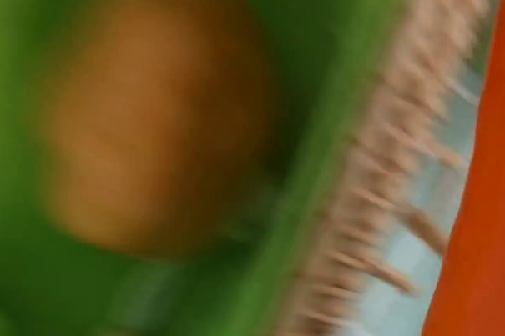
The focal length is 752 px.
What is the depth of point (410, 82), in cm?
16.4
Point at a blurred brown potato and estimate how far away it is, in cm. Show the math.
Location: (152, 111)
Edge pixels: (56, 71), (266, 147)
Size in pixels = sqrt((266 - 56)**2 + (147 - 71)**2) = 223 px
Actual size ~ 7.1 cm
Distance from the camera = focal length * actual size / size in pixels = 752 * 7.1 / 223 = 23.9 cm
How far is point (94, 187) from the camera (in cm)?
23.1
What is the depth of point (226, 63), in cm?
22.3
